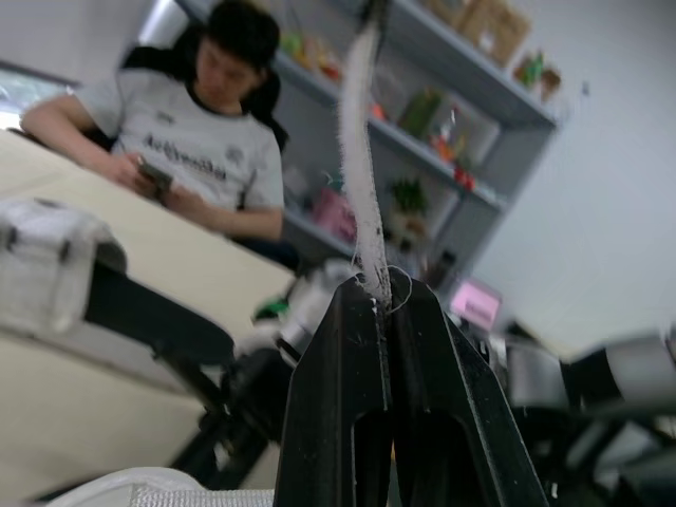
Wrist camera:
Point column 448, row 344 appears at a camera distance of 7 cm.
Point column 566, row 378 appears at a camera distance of 32 cm.
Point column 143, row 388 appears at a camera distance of 29 cm.
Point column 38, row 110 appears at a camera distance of 94 cm.
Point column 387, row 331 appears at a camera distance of 7 cm.
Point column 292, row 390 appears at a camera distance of 6 cm.
